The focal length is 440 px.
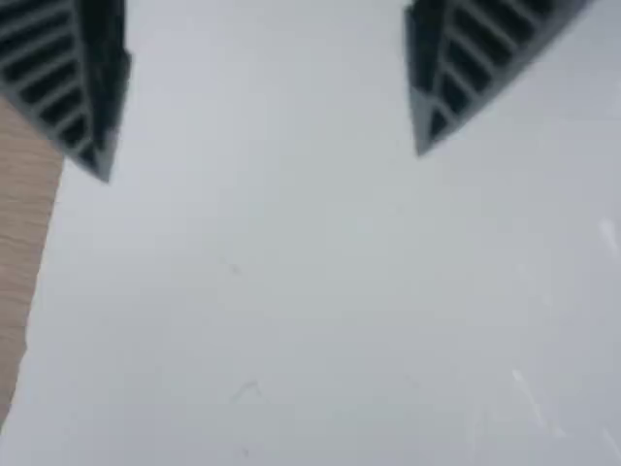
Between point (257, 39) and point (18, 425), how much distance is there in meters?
0.187

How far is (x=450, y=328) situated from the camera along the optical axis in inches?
8.25

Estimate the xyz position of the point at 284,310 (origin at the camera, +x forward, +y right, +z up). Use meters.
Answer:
(0.195, -0.009, -0.037)

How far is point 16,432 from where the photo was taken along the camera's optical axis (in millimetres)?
179

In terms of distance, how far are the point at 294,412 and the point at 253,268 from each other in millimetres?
68

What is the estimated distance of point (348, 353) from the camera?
0.201 meters

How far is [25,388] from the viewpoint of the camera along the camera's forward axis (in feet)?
0.586

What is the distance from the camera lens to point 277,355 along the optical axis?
0.196m

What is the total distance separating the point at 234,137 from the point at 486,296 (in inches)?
5.48

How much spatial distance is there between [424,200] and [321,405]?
105 mm

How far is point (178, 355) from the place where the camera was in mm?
188

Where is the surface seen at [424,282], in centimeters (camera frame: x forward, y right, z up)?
(20.6, 5.6, -2.6)

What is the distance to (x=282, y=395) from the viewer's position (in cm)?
19.7

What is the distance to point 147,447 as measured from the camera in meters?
0.189
